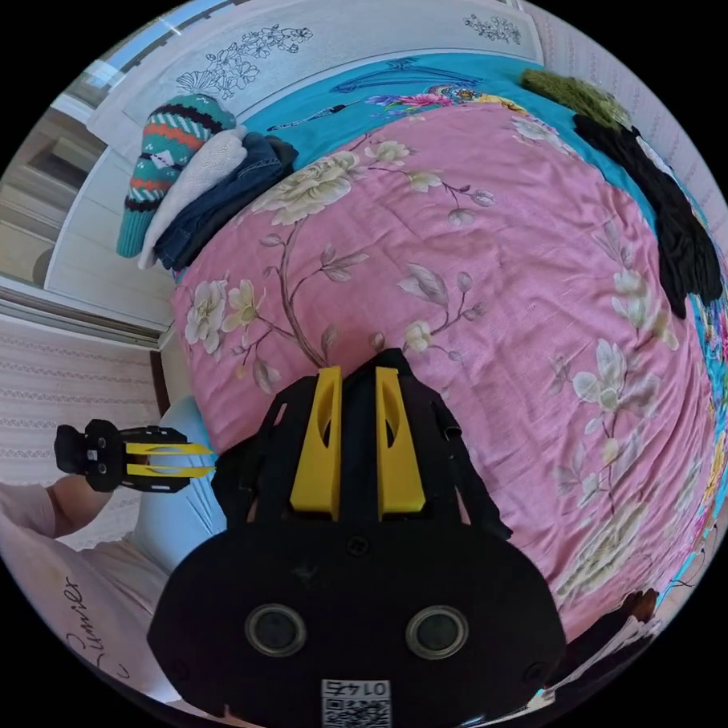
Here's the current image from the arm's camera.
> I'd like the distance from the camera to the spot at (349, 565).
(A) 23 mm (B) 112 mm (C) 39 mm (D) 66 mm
C
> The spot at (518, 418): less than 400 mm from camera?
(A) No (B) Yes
B
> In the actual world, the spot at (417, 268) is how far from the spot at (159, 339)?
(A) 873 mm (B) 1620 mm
B
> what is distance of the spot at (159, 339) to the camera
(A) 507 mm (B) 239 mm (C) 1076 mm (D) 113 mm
C
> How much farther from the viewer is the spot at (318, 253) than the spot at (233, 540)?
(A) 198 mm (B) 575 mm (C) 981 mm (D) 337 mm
A
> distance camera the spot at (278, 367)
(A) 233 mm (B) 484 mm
A
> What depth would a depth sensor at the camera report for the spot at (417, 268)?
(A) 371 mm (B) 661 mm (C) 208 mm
C
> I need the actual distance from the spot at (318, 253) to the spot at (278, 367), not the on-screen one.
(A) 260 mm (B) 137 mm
B
